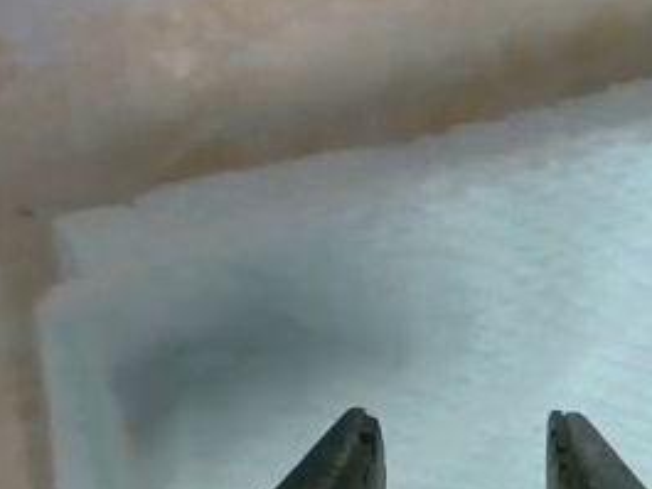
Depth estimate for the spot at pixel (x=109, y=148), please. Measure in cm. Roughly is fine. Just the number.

16

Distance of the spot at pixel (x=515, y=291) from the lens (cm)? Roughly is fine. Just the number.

19

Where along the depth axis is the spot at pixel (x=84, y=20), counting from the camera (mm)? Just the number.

154

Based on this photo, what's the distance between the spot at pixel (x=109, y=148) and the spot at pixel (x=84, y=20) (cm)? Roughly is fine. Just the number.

2

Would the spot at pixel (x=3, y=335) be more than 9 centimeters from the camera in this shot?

Yes.

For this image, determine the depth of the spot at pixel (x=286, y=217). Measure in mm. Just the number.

162

